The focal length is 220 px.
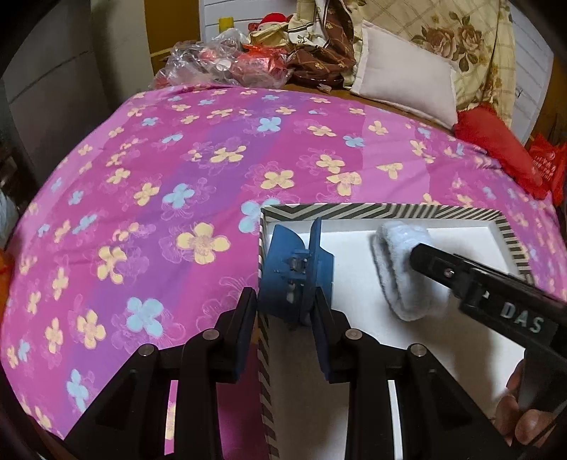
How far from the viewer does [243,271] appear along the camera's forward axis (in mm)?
175

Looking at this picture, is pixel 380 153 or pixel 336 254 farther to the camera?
pixel 380 153

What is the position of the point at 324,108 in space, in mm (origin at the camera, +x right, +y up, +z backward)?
(80, 259, -377)

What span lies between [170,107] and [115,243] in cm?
36.2

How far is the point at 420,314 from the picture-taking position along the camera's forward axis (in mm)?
131

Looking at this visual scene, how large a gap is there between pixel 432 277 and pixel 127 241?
0.265 meters

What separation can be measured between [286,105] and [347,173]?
0.247 m

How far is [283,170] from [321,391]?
229mm

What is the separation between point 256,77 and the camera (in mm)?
505

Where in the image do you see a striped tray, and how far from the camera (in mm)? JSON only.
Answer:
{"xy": [390, 211], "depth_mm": 180}

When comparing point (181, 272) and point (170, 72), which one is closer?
point (181, 272)

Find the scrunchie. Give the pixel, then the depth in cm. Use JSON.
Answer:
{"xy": [404, 269], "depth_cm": 13.8}

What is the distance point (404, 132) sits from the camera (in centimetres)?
33.7

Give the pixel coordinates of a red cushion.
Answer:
(496,145)

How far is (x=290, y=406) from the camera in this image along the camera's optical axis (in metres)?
0.114

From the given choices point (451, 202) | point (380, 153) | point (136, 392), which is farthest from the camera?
point (380, 153)

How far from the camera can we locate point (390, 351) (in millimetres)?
69

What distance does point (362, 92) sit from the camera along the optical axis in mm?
541

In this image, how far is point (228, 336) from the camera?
0.078 meters

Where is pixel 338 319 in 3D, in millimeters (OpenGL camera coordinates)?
(24, -36, -89)
